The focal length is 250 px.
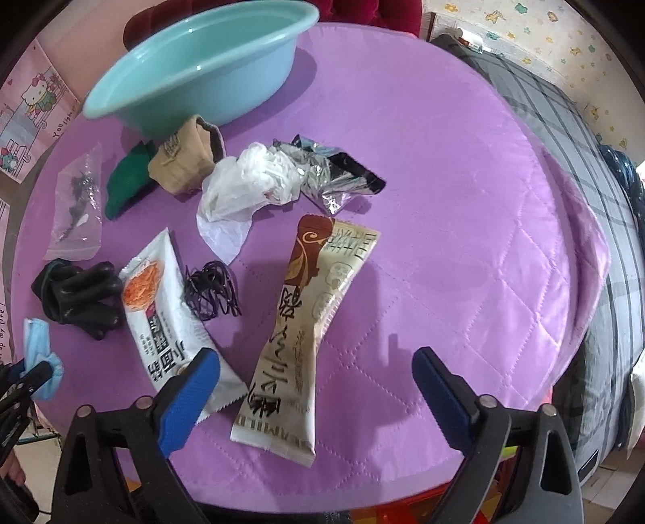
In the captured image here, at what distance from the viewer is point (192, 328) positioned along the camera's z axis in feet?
0.48

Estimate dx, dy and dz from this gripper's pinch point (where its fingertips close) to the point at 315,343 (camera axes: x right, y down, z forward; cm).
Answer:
(-0.3, -0.6, -1.1)

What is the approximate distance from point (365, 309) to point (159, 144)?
247mm

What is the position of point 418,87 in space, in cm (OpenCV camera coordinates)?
(12.0, -23.1, 21.3)

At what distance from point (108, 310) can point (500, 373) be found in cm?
31.7

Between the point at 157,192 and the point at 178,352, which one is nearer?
the point at 178,352

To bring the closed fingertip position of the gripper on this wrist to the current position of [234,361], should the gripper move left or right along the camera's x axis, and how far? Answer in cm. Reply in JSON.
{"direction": "left", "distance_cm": 5.9}

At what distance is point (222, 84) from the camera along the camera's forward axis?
14.2 centimetres

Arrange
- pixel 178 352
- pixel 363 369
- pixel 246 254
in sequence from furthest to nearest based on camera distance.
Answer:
pixel 246 254 → pixel 363 369 → pixel 178 352

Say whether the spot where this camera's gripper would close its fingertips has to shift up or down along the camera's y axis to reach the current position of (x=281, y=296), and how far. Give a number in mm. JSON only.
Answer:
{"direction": "up", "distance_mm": 26}

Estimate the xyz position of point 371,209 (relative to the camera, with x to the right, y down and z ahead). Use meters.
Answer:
(0.039, -0.053, 0.177)

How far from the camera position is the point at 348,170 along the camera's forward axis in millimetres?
142

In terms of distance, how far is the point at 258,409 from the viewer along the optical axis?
0.13 metres

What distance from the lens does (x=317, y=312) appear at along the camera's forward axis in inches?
4.81

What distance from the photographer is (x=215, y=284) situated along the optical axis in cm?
16.3

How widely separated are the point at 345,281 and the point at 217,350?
9.7cm

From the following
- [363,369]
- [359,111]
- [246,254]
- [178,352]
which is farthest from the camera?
[359,111]

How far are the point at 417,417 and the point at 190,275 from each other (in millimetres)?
195

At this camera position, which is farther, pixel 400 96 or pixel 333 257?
pixel 400 96

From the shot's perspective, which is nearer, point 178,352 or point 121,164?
point 178,352

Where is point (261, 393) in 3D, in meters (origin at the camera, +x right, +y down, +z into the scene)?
(-0.034, 0.067, 0.132)

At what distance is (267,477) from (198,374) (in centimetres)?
11.3

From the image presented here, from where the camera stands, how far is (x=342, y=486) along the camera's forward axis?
132 millimetres

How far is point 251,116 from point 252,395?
0.25m

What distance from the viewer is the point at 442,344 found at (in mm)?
153

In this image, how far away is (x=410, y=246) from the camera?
169 mm

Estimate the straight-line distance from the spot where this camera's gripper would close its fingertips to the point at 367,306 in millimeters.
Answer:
49
